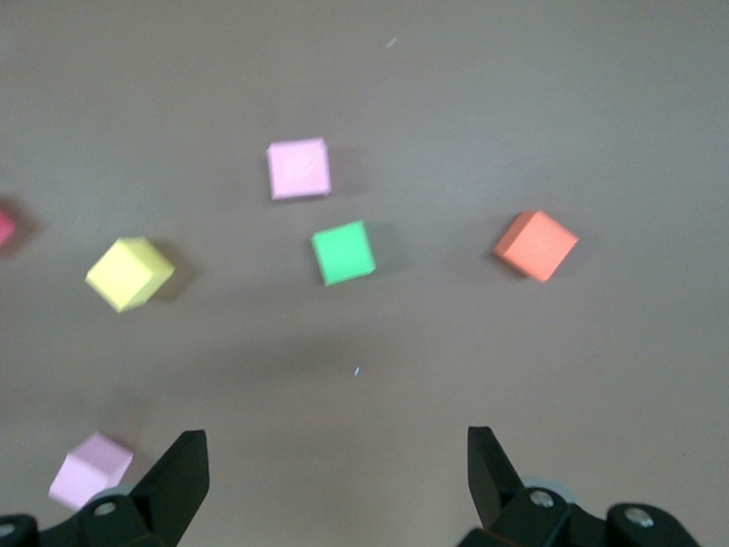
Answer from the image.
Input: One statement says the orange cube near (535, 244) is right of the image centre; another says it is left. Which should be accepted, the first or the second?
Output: the first
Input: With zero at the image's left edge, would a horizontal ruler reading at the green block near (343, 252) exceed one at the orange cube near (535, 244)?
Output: no
